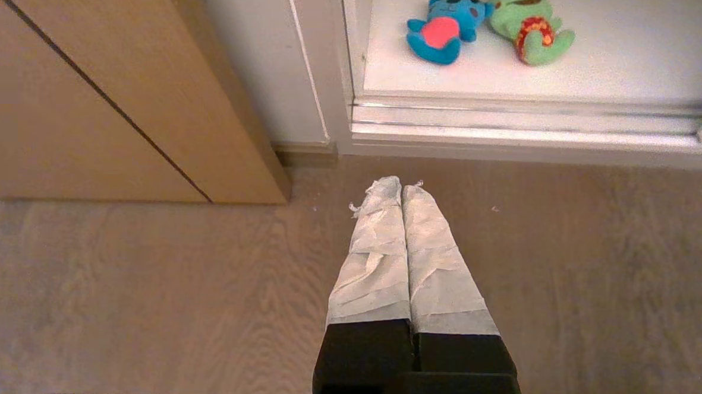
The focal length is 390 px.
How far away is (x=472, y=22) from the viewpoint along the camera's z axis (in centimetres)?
73.8

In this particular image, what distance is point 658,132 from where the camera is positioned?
68.3cm

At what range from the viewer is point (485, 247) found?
27.44 inches

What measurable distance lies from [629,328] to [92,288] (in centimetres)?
95.5

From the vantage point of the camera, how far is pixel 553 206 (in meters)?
0.72

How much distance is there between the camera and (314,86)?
0.61 meters

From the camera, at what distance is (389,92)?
770 millimetres

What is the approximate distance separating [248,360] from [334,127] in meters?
0.44

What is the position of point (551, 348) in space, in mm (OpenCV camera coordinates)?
(333, 251, 617)

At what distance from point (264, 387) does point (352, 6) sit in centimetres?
62.3

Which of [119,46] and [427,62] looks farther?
[427,62]

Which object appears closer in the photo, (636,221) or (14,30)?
(14,30)

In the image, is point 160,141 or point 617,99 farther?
point 617,99

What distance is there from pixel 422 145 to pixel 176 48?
485mm

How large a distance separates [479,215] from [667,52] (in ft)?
1.64

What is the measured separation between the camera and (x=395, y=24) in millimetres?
839

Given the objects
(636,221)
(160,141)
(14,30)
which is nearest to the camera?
(14,30)

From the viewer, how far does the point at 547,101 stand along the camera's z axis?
0.73 meters

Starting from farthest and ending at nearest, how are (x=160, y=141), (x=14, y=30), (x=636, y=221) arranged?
1. (x=636, y=221)
2. (x=160, y=141)
3. (x=14, y=30)

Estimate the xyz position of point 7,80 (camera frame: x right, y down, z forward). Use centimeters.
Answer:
(-39.3, -13.3, 45.2)

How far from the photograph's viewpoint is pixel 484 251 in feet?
2.28

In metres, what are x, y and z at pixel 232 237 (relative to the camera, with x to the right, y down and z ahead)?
(-0.226, 0.079, 0.743)

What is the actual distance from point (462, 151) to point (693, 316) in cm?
47.9
